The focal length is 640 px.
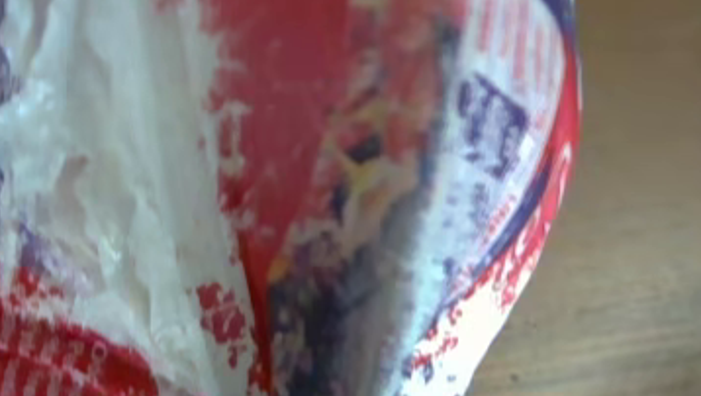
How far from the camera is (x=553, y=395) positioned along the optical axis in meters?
0.261

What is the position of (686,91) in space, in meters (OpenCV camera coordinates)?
(0.129, -0.041, 0.249)

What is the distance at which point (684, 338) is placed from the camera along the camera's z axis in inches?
10.49

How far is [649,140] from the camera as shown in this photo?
250mm

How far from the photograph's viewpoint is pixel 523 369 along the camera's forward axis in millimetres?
257

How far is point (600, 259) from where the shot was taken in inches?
10.04

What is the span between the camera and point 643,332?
0.263 metres

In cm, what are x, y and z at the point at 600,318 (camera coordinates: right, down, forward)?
(9.9, 4.8, 25.9)

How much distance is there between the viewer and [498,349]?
10.02 inches

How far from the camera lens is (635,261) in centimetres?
25.7

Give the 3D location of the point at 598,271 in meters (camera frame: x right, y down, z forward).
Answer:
(0.097, 0.029, 0.256)

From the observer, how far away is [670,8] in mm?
243
